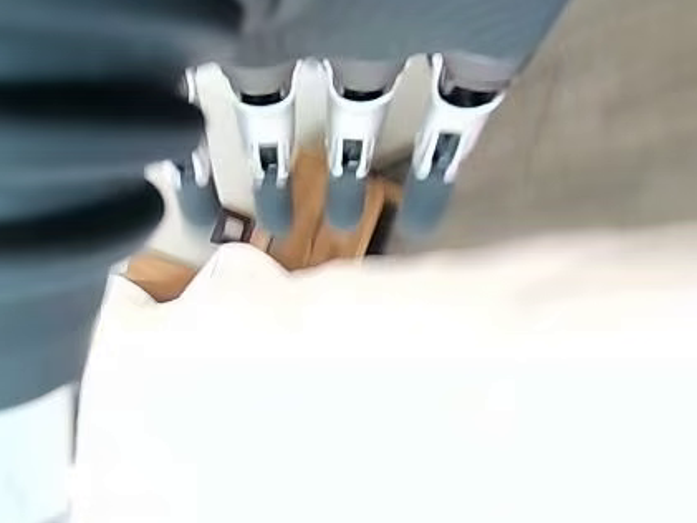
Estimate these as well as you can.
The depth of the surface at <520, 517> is 19.1 centimetres.
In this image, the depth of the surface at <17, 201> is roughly 5.8 centimetres.
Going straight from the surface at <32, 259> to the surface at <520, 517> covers 18.9 centimetres.
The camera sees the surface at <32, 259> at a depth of 5.9 centimetres.
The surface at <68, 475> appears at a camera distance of 10.4 centimetres.
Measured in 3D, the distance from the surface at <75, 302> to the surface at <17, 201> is 1.7 centimetres.
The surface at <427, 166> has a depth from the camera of 15.1 centimetres.
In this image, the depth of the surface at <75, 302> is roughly 7.0 centimetres.
